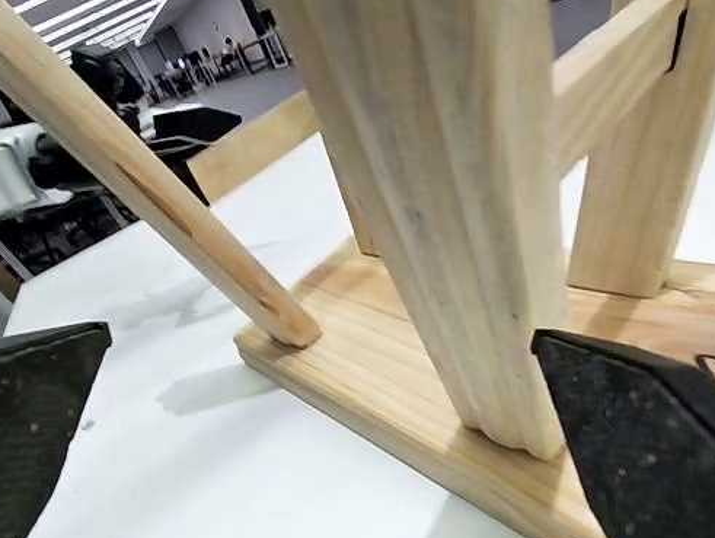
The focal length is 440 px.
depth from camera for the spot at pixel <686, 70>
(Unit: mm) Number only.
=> 157
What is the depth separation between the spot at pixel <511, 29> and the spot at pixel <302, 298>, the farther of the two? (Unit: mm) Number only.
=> 219
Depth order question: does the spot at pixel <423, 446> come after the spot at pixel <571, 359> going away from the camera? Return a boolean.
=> True
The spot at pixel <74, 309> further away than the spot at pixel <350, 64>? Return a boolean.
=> True
